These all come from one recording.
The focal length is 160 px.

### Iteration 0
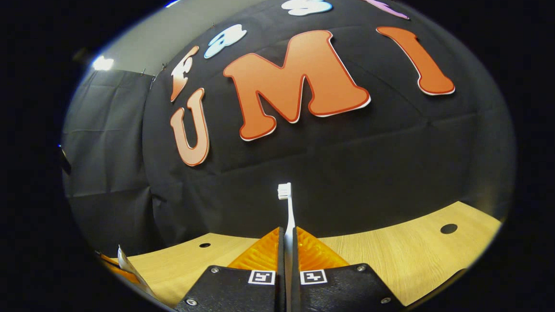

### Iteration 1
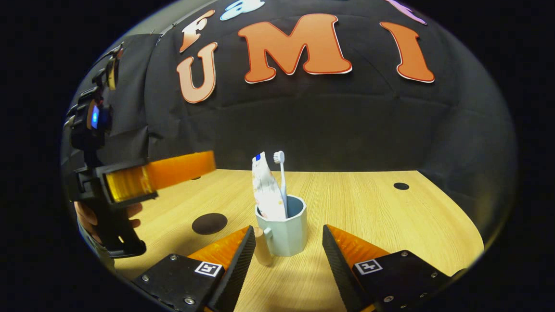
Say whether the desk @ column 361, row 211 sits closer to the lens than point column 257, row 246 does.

no

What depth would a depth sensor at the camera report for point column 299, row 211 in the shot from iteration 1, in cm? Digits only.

22.9

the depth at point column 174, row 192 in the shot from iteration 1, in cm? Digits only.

50.7

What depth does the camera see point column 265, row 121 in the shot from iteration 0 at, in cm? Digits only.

39.6

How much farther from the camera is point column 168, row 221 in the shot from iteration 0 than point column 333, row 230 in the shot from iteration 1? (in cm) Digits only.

42.3

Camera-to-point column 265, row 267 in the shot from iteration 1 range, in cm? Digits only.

18.4

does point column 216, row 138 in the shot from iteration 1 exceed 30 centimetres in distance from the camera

yes

